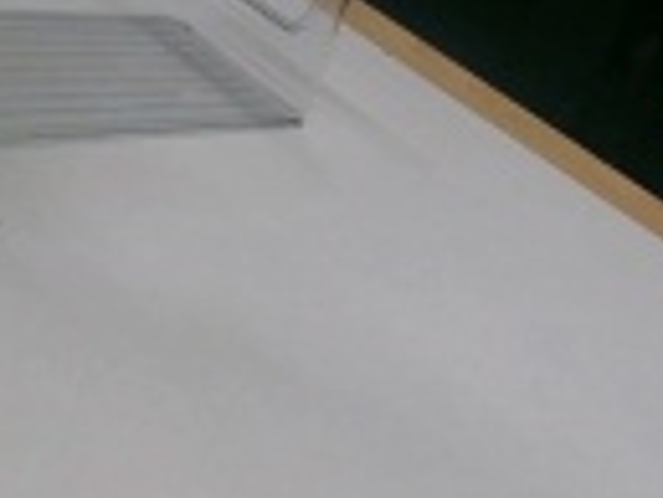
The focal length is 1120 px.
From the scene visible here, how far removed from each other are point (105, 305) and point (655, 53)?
1.672m

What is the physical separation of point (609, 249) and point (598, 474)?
0.160 meters

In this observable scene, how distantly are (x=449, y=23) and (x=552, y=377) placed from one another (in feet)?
4.933

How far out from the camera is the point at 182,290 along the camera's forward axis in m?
0.321

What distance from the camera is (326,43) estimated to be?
439 millimetres

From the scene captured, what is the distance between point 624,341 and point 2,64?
9.40 inches

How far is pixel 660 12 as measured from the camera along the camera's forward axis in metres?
1.758

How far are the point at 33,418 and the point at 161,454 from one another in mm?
30

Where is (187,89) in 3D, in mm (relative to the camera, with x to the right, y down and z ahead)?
(-54, -60, 435)

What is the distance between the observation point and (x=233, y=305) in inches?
12.70

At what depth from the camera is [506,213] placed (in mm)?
448

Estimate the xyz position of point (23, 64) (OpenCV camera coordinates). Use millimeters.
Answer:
(-109, -65, 407)

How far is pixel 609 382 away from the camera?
358 mm

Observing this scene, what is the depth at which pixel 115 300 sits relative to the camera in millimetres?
305

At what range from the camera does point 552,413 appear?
0.331 metres

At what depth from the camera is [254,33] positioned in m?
0.441

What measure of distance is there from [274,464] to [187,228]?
4.18 inches

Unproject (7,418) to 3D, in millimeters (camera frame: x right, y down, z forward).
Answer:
(-73, 39, 252)
